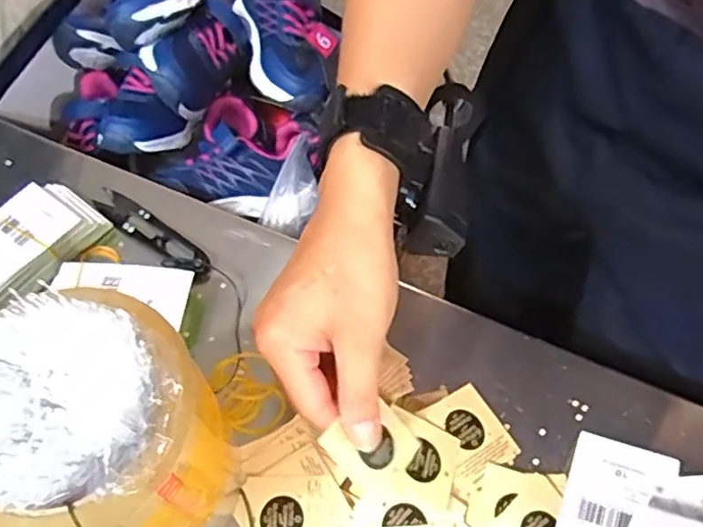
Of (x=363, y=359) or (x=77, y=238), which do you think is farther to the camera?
(x=77, y=238)

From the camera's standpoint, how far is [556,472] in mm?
331

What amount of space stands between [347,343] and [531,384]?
0.140 metres

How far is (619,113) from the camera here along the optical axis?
1.401 feet

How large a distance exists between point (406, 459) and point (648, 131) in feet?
0.860

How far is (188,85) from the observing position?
1.731 ft

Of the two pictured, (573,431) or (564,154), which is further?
(564,154)

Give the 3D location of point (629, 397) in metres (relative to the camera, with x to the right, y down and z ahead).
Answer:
(0.158, 0.077, 0.355)

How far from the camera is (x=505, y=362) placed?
1.213 feet

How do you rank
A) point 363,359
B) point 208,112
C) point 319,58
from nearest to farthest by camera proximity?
point 363,359 → point 319,58 → point 208,112

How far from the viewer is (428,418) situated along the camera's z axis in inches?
13.13

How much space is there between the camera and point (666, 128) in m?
0.399

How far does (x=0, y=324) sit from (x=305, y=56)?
371 mm

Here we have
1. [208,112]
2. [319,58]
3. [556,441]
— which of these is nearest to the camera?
[556,441]

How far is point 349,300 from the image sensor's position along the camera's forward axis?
0.277 meters

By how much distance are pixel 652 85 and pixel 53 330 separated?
364mm

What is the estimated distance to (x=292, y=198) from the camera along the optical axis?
0.475 m

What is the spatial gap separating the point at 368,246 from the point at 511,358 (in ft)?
0.460

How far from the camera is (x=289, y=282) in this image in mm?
283

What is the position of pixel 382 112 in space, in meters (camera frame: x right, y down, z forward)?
(0.014, -0.070, 0.298)

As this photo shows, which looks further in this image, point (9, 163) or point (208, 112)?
point (208, 112)

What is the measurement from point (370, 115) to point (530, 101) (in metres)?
0.233

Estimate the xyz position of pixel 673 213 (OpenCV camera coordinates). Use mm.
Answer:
(217, -32, 431)
